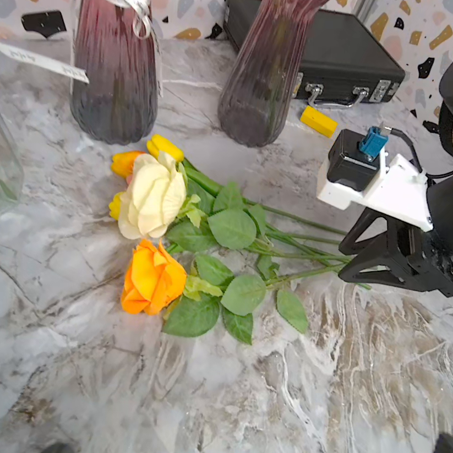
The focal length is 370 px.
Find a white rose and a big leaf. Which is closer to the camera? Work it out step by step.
White rose: at (154, 197), depth ≈ 34.8 cm
Big leaf: at (246, 292), depth ≈ 38.4 cm
Comparison: 34.8 < 38.4
Closer: white rose
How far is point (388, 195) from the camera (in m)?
0.276
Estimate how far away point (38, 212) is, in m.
0.379
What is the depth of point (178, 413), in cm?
32.3
